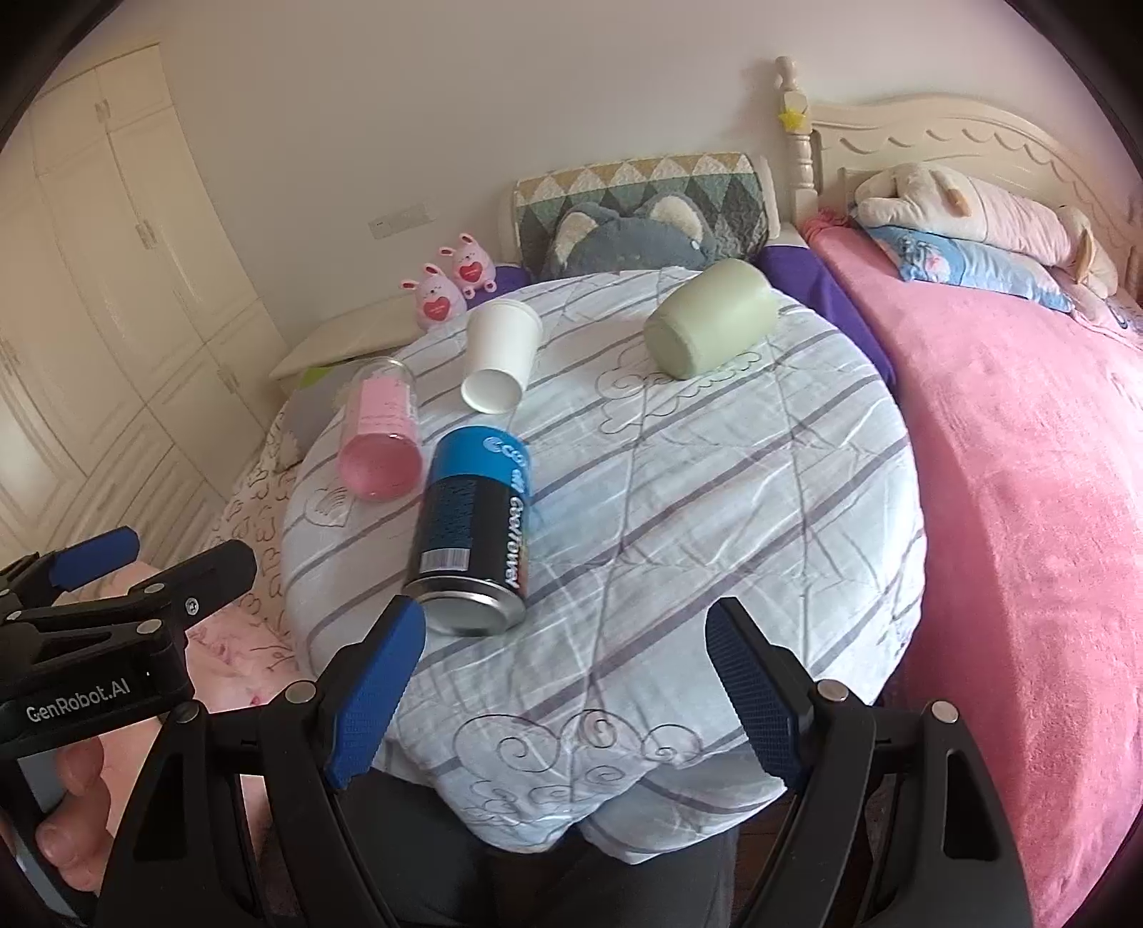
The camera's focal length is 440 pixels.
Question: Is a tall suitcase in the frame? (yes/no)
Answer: no

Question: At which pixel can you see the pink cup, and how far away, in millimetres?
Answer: (383,440), 297 mm

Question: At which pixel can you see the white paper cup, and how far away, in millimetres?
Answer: (501,354), 345 mm

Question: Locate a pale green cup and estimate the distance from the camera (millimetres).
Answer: (711,315), 306 mm

